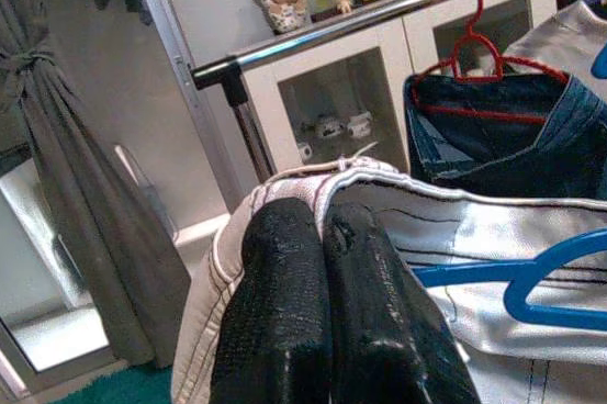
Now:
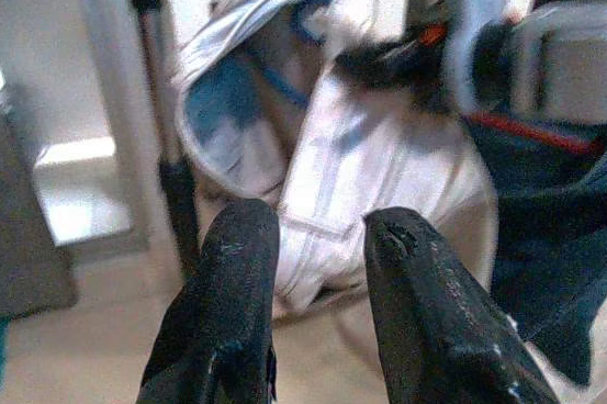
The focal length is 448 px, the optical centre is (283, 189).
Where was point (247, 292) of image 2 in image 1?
on the gripper
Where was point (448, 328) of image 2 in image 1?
on the gripper
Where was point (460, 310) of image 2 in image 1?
on the gripper
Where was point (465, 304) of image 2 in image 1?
on the gripper
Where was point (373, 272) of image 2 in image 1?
on the gripper
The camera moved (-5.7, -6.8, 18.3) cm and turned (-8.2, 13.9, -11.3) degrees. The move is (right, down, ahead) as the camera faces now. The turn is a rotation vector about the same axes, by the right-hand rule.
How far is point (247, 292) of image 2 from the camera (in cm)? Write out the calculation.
In image 1: it moves with the camera, so can't triangulate
Depth by eye ≈ 6.7 cm
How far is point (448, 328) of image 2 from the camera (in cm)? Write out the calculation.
In image 1: it moves with the camera, so can't triangulate
Depth by eye ≈ 6.1 cm
